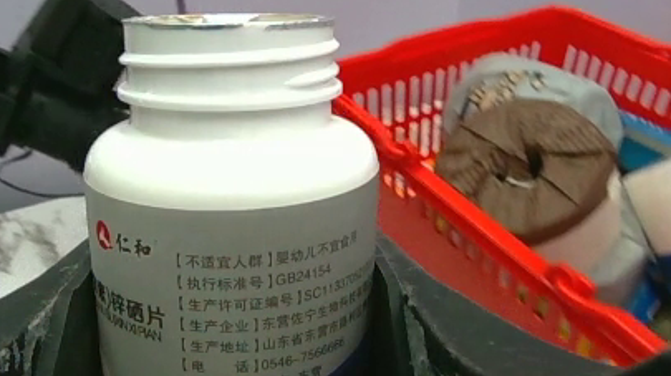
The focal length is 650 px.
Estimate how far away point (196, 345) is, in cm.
9.6
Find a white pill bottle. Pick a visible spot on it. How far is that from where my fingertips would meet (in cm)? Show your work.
Where the fingertips would meet: pixel (241, 243), depth ~ 14.9 cm
White pill bottle: pixel (232, 196), depth ~ 9.1 cm
Forward = object depth - fingertip depth = 9.1 - 14.9 = -5.8 cm
Right of the fingertips ~ 0.1 cm
Down from the fingertips ~ -1.4 cm
Straight-line distance = sqrt(forward**2 + right**2 + down**2) = sqrt((-5.8)**2 + 0.1**2 + (-1.4)**2) = 6.0 cm
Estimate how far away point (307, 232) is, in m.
0.095
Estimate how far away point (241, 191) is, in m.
0.092
